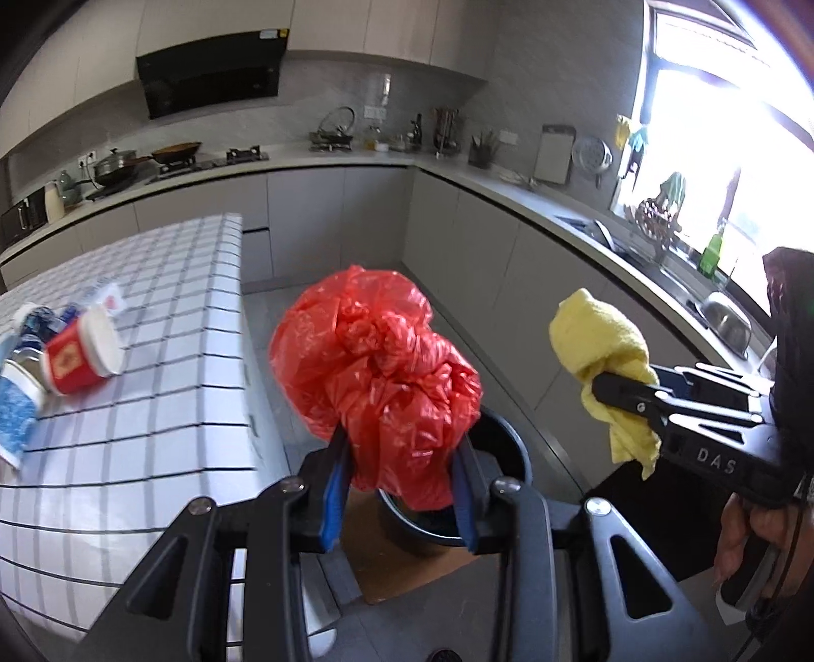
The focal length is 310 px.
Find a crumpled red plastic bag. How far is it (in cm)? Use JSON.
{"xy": [377, 367], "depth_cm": 10.6}
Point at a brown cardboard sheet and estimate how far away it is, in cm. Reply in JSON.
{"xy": [397, 566], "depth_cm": 47.7}
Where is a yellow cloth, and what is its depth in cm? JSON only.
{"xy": [603, 352], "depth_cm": 14.1}
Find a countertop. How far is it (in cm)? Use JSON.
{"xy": [514, 199], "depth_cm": 106.7}
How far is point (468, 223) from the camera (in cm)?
135.4
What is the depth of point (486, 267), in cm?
132.8
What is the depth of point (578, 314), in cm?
16.0
